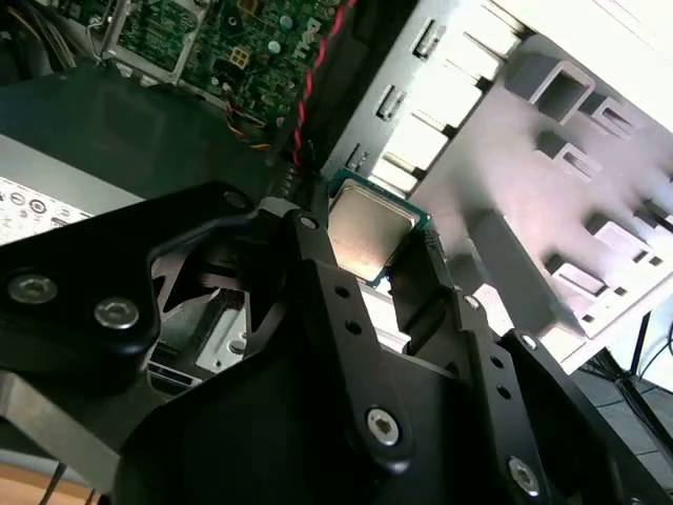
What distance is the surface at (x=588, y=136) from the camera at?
12.2 in
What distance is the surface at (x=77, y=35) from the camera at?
11.0 in
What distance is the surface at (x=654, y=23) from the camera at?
10.6 in
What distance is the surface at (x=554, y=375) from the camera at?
4.1 in
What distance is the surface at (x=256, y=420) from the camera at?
2.4 in
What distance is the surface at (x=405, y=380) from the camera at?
3.3 in
